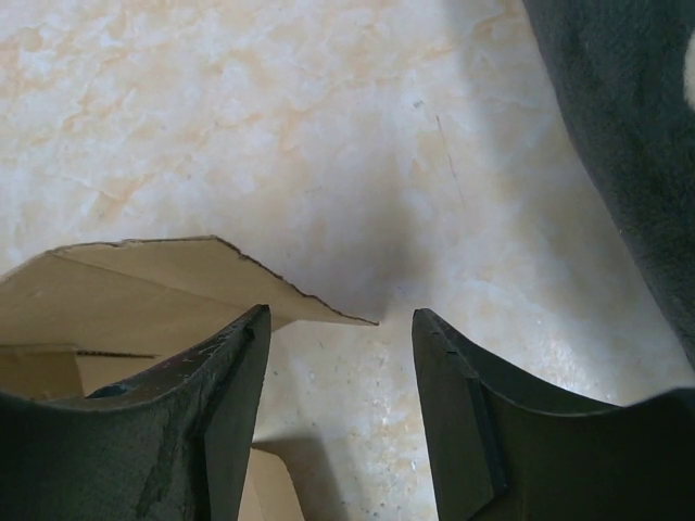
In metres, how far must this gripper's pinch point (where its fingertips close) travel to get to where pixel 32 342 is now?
0.12

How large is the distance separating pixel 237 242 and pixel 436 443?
0.23 metres

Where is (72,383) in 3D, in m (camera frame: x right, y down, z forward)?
(-0.120, 0.052, 0.183)

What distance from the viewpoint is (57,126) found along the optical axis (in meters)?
0.38

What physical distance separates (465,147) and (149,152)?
0.813 feet

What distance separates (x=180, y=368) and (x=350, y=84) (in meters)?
0.26

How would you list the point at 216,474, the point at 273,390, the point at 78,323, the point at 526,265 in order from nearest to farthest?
the point at 216,474, the point at 78,323, the point at 526,265, the point at 273,390

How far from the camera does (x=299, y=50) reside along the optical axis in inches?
12.54

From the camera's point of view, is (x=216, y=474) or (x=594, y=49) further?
(x=594, y=49)

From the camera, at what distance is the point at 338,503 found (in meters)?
0.27

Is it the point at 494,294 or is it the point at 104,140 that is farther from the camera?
the point at 104,140

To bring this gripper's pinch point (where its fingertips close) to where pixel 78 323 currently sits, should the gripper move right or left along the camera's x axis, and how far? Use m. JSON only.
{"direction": "left", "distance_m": 0.103}

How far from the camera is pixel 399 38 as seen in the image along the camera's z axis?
0.30m

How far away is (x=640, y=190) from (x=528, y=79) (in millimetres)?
165

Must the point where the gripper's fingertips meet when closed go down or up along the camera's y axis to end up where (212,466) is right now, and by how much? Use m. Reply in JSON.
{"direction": "down", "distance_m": 0.021}

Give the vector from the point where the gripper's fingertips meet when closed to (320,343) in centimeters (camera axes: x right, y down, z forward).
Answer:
(-1.4, 3.3, 13.7)

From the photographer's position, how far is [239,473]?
0.363ft

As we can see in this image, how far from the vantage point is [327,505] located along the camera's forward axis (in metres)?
0.27

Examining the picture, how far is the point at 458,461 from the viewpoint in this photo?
3.65 inches

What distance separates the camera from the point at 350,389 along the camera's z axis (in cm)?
27.7

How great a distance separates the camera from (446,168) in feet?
0.91

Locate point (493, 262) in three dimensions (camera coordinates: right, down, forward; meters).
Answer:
(0.091, -0.001, 0.263)

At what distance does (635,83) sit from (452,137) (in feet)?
0.53

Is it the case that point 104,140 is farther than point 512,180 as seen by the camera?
Yes

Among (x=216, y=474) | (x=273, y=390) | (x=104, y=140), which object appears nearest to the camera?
(x=216, y=474)

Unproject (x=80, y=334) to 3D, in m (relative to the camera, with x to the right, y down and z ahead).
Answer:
(-0.112, 0.030, 0.177)
